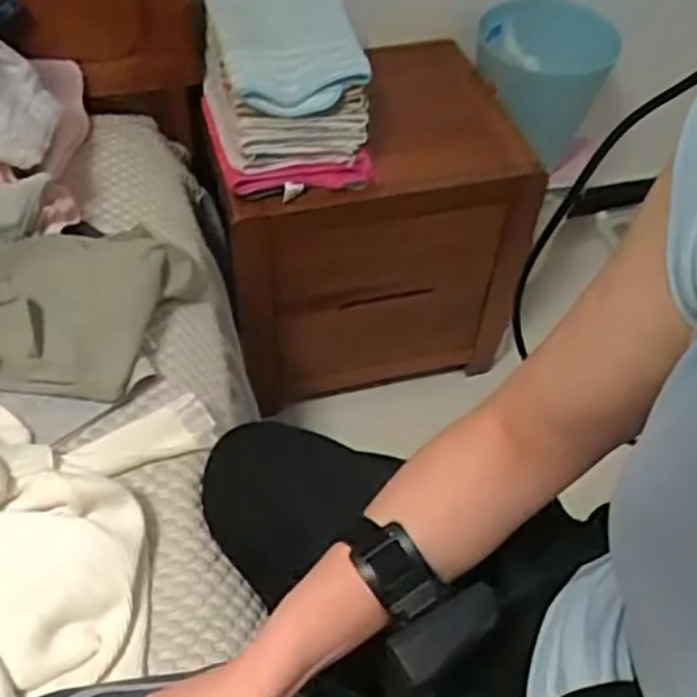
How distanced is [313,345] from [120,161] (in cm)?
44.8

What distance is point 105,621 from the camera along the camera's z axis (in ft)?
2.07

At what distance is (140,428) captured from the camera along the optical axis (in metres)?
0.77

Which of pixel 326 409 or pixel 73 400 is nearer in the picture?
pixel 73 400

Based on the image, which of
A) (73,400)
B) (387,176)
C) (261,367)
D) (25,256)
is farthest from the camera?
(261,367)

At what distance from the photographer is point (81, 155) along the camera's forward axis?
1.08 m

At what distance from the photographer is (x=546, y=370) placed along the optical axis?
41.6 centimetres

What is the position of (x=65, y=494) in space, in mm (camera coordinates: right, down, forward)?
(-245, 126, 673)

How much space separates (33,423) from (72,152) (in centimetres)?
44.8

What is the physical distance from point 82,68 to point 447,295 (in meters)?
0.69

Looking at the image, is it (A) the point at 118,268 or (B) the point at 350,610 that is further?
(A) the point at 118,268

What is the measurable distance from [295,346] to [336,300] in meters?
0.12

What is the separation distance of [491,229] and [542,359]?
0.90 meters

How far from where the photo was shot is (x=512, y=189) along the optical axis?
48.65 inches

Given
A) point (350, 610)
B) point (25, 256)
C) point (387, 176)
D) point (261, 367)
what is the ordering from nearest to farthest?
point (350, 610) → point (25, 256) → point (387, 176) → point (261, 367)

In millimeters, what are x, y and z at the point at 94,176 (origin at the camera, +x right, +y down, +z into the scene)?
(-350, -237, 1077)

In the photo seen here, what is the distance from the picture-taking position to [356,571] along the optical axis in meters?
0.45

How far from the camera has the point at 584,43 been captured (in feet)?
4.33

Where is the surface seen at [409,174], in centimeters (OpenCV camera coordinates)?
(9.1, -26.2, 118.1)

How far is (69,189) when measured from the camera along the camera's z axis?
1.01 m

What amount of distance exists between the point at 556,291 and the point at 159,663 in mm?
1426

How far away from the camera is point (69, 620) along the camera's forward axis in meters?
0.62

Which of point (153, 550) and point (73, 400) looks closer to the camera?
point (153, 550)
